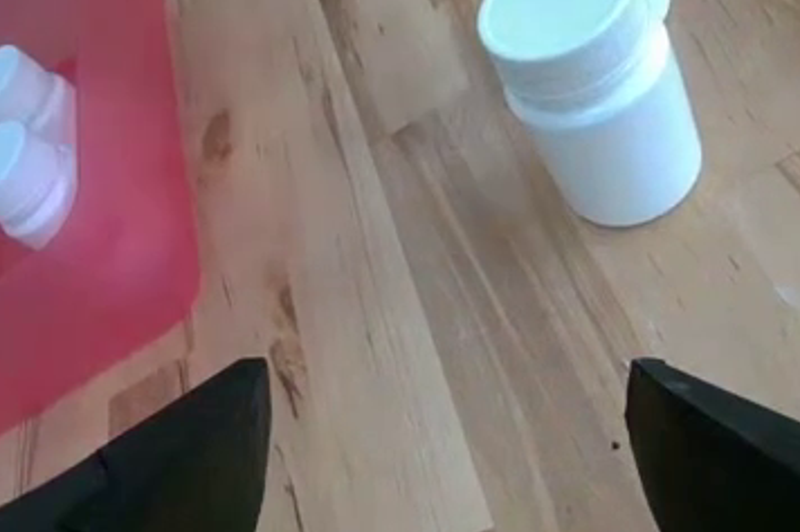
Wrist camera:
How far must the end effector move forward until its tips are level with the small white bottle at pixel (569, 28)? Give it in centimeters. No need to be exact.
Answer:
7
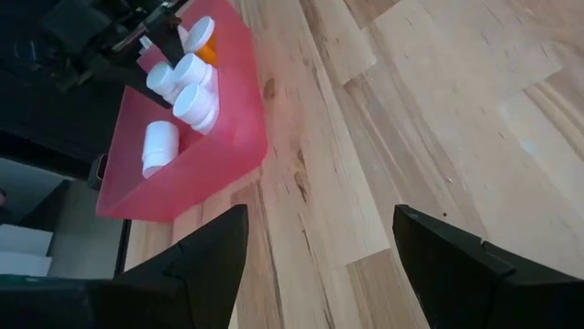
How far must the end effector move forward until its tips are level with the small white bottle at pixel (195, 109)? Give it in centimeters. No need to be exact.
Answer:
17
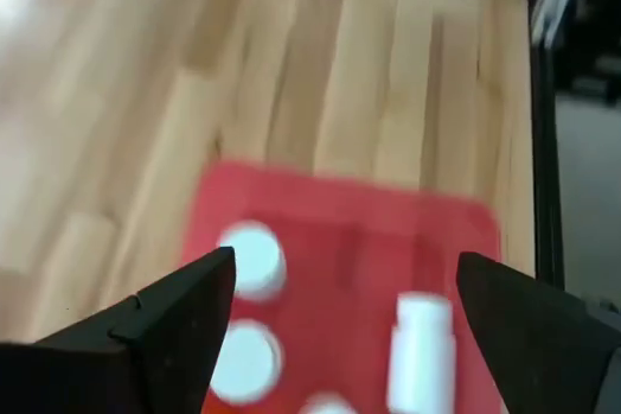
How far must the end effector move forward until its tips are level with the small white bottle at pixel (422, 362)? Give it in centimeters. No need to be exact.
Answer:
9
